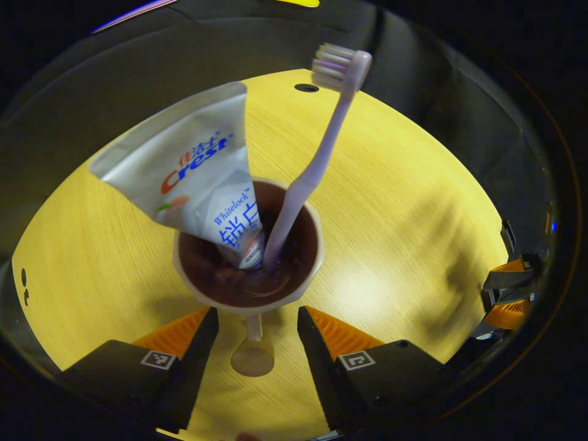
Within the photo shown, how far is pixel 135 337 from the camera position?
137 mm

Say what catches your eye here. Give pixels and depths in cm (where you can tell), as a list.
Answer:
- wooden desk (394,201): 24.7 cm
- tan cup (207,276)
- pale toothbrush (311,175)
- white toothpaste tube (192,177)

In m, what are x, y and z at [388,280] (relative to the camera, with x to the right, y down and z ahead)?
(0.115, 0.079, 0.205)

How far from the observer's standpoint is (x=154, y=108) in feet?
0.791

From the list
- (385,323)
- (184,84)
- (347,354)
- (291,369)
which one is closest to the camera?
(347,354)

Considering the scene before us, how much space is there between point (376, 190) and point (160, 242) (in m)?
0.286

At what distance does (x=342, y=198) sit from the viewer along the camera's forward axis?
239mm

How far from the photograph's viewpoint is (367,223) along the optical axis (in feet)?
0.754

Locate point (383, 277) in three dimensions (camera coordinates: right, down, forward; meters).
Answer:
(0.109, 0.073, 0.207)

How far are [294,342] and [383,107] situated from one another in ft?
1.688

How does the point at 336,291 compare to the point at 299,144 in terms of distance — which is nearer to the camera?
the point at 336,291

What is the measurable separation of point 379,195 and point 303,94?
10.93 inches

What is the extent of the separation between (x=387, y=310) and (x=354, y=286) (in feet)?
0.197

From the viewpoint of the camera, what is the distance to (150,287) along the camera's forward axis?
17.0 centimetres

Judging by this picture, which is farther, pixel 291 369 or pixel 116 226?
pixel 116 226

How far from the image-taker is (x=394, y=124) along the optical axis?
0.321m

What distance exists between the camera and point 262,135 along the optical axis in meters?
0.268

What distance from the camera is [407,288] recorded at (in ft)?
0.673
